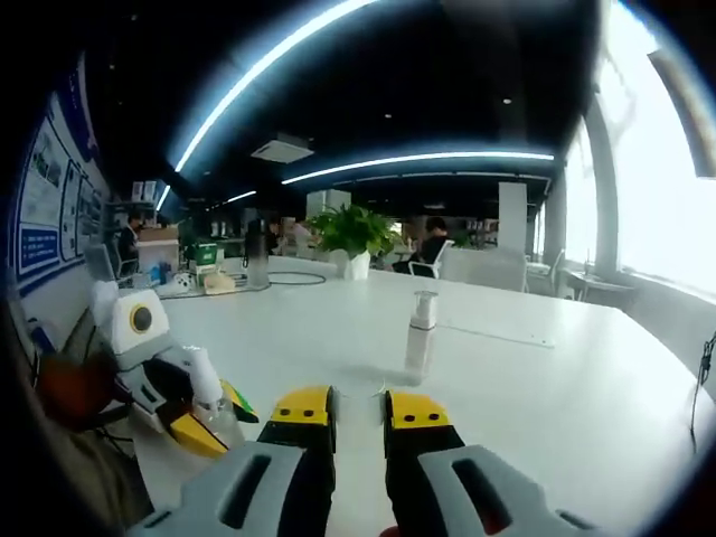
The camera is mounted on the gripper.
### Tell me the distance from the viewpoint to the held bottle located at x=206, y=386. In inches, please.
Looks like 4.7 inches.

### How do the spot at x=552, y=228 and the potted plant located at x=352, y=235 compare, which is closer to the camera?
the potted plant located at x=352, y=235

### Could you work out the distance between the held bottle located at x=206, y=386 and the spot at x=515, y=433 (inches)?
Straight line: 11.1 inches.

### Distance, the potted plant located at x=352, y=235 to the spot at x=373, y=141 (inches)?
It's about 129.3 inches.

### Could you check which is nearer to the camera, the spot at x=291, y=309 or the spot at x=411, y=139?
Going with the spot at x=291, y=309.

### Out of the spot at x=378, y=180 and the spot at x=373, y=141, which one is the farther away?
The spot at x=378, y=180 is the farther one.

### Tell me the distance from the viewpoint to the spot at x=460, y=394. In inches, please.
Close to 10.2 inches.

